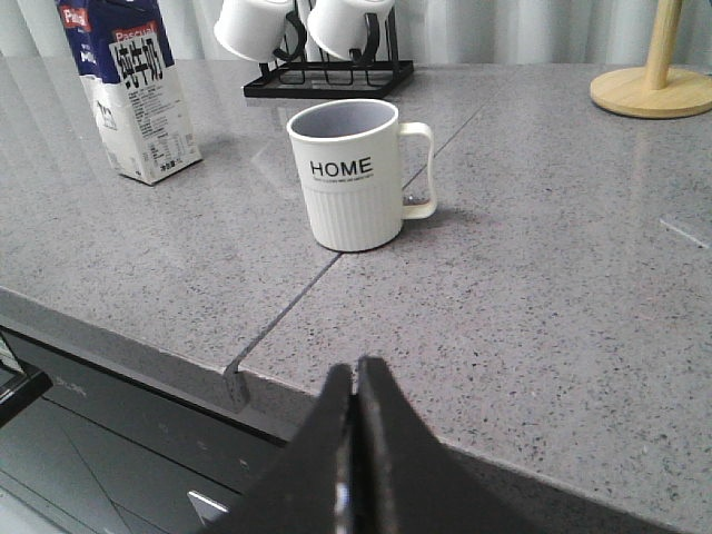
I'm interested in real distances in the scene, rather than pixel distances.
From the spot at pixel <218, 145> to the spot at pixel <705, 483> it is 22.8 in.
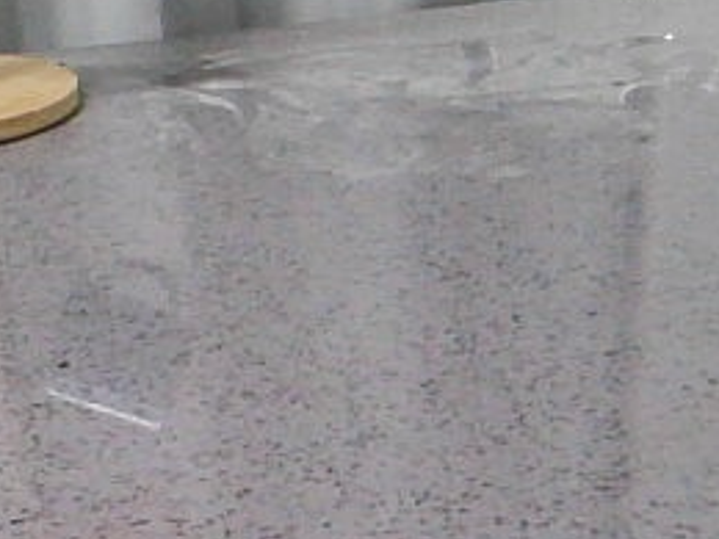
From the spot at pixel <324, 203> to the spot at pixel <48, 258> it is 4.0 in.
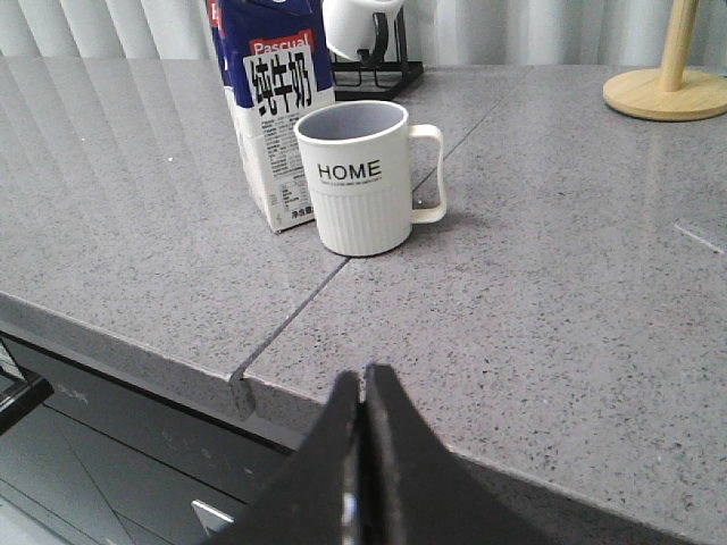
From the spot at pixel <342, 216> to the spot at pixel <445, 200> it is 3.5 in.
